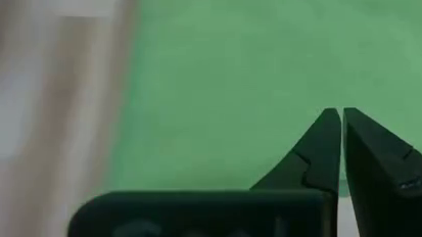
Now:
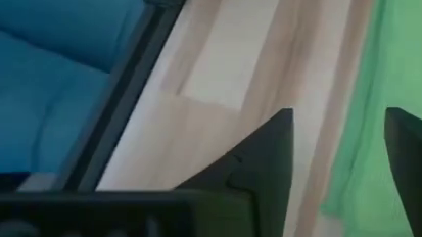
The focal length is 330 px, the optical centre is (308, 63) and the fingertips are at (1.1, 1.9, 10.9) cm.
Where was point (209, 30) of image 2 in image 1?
out of view
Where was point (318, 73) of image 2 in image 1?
[86, 106]
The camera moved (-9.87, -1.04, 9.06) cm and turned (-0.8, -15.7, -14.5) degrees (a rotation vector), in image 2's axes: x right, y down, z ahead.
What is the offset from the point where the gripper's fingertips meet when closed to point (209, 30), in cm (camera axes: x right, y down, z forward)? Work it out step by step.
In image 1: out of view, so can't triangulate
Depth ≈ 19.0 cm
Right of the camera = (x − centre x) × depth ÷ focal length = (209 − 308) × 19.0 ÷ 330 = -5.7 cm
Down from the camera = (y − centre y) × depth ÷ focal length = (30 − 63) × 19.0 ÷ 330 = -1.9 cm
From the fingertips = (right, down, depth) − fingertips = (-5.7, -1.9, 19.0) − (1.1, 1.9, 10.9) = (-6.8, -3.8, 8.1) cm
Between the fingers? no
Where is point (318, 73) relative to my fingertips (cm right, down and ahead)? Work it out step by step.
In image 1: (86, 106)
Lens distortion: small
Without the rotation = (86, 106) rotated by (0.8, 15.7, 14.5) degrees = (196, 57)
Parallax in x = 196 − 318 = -122 px
Pixels from centre = 196 − 308 = -112 px
Depth = (focal length × move right − pixels from centre × move ahead) ÷ parallax = (330 × (-9.87) − (-112) × 9.06) ÷ (-122) = (-3257.1 − (-1014.72)) ÷ (-122) = -2242.38 ÷ (-122) = 18.4 cm
Right of the camera = (x − centre x) × depth ÷ focal length = (318 − 308) × 18.4 ÷ 330 = 0.6 cm
Down from the camera = (y − centre y) × depth ÷ focal length = (73 − 63) × 18.4 ÷ 330 = 0.6 cm
From the fingertips = (right, down, depth) − fingertips = (0.6, 0.6, 18.4) − (1.1, 1.9, 10.9) = (-0.5, -1.3, 7.5) cm
Between the fingers? no
